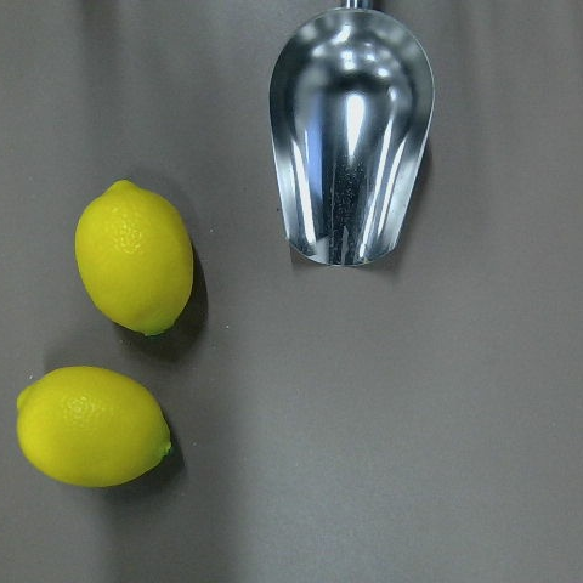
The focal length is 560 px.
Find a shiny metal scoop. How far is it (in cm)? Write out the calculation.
Pixel: (352, 85)
Opposite edges: (272, 132), (426, 132)
Apparent size = 426 − 272 = 154 px
Physical size ≈ 9.4 cm
Depth = focal length × physical size / apparent size = 560 × 9.4 / 154 = 34.2 cm
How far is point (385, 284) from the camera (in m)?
0.372
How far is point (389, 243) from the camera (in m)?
0.356
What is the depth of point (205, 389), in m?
0.375
